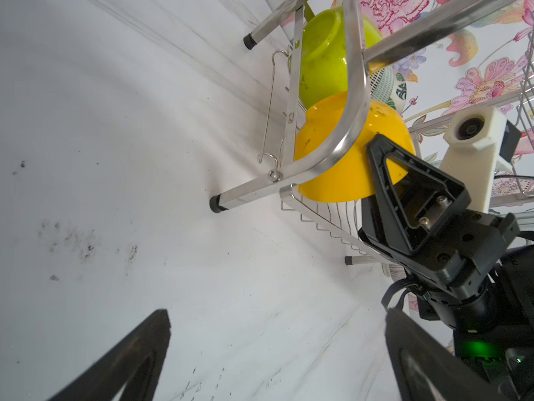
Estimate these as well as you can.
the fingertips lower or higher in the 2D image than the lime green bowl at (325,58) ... lower
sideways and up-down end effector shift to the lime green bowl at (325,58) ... 52 millimetres to the right, 101 millimetres up
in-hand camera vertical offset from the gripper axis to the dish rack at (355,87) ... 81 millimetres up
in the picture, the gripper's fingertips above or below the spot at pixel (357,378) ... above
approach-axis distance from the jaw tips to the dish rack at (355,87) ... 100 millimetres
